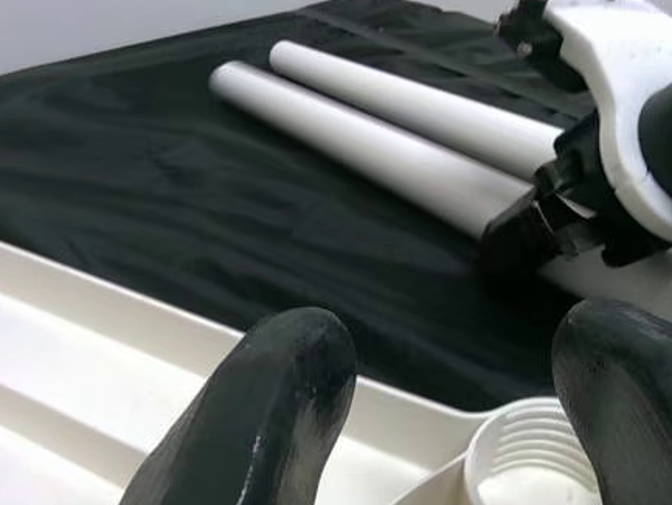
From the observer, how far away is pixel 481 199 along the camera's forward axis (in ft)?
1.058

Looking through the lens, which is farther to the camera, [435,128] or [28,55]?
[28,55]

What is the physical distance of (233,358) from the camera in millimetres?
78

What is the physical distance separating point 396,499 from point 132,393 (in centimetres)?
11.0

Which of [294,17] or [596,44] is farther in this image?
[294,17]

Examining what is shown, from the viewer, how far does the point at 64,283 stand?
280 mm

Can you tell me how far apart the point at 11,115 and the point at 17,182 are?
0.100m

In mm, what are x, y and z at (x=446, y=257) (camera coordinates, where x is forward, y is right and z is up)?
(320, 56, -2)

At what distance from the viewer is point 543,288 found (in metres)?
0.294

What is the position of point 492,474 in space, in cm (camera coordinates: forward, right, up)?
(20.3, 5.2, -7.4)

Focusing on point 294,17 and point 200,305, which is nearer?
point 200,305

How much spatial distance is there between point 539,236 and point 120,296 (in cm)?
17.4

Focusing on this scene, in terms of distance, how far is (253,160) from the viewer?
0.408m

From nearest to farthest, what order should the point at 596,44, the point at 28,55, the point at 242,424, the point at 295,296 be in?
the point at 242,424
the point at 596,44
the point at 295,296
the point at 28,55

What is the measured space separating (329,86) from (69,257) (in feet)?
0.708

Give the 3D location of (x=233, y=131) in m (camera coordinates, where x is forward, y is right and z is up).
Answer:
(0.443, -0.069, 0.082)

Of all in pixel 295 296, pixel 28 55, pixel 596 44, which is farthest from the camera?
pixel 28 55

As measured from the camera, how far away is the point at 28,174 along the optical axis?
39.2cm

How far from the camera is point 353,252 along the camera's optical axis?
0.326 metres

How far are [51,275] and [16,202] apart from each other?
103mm

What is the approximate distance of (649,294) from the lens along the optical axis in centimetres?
25.4

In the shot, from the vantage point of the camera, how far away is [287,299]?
0.970ft

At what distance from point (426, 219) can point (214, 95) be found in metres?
0.208
